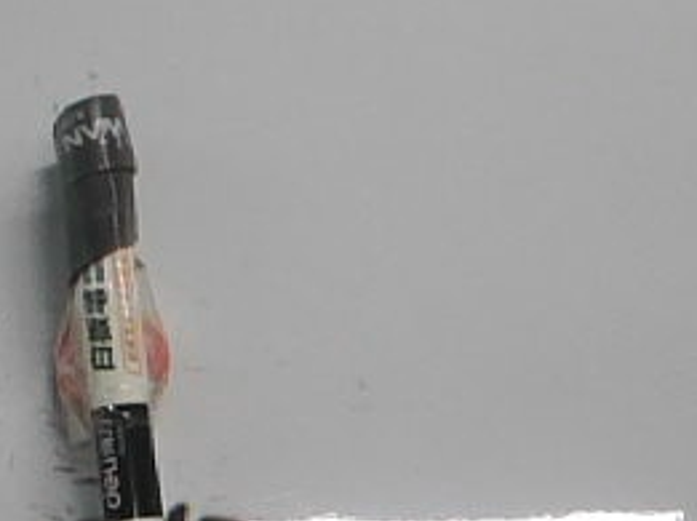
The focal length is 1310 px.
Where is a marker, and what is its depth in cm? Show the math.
Location: (113, 348)
Edges: (57, 345), (166, 344)
Size in the image = √((166 − 57)² + (345 − 344)²) = 109 px
True size ≈ 2.8 cm
Distance from the camera = focal length × true size / size in the image = 1310 × 2.8 / 109 = 33.7 cm
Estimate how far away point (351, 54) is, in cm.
36.7
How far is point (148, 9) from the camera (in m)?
0.37
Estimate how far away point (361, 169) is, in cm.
36.1
